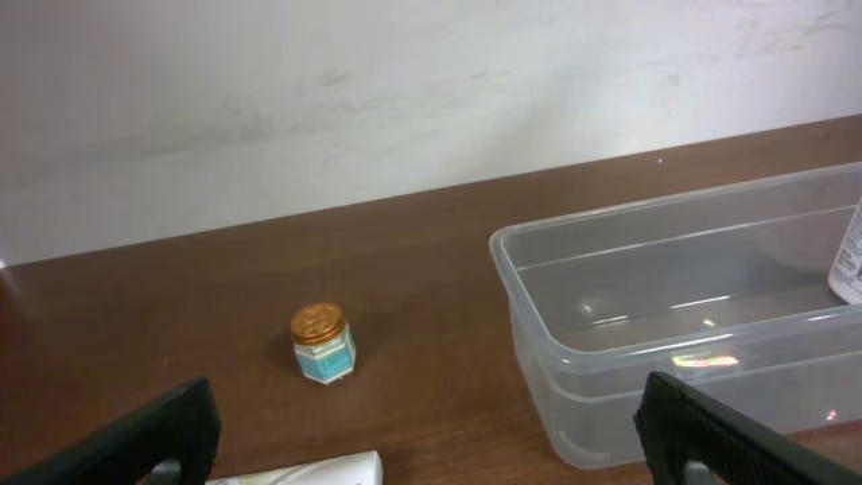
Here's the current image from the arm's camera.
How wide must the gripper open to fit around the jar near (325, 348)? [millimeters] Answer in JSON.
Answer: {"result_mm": 42}
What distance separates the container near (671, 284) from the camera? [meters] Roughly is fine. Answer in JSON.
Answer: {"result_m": 0.34}
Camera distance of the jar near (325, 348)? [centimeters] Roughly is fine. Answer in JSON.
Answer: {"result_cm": 32}
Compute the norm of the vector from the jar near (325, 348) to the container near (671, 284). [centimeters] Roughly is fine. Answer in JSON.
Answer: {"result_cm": 27}
